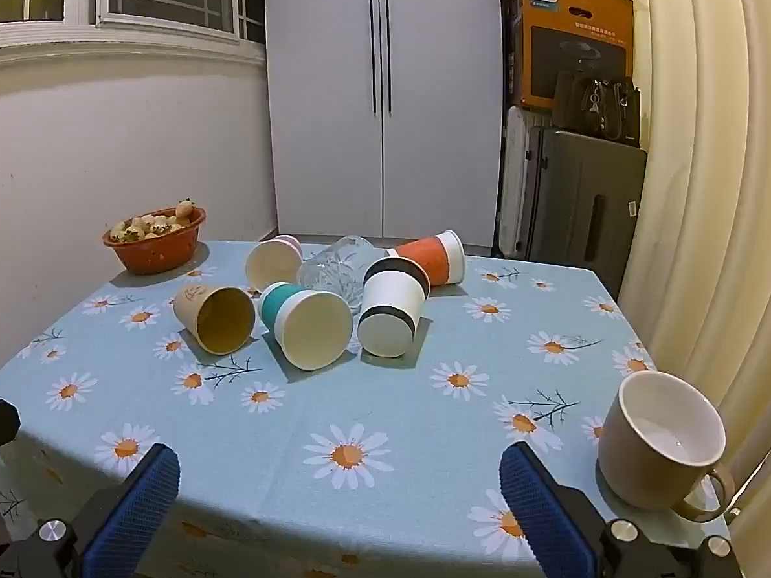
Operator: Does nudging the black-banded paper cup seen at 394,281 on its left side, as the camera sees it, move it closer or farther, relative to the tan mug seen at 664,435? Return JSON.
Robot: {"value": "closer"}
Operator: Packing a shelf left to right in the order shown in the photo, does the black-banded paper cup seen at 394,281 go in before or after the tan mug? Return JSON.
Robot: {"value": "before"}
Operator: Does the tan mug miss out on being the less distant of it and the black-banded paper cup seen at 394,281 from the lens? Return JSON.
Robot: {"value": "no"}
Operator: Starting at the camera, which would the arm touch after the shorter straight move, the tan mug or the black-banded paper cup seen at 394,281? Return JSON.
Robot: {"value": "the tan mug"}
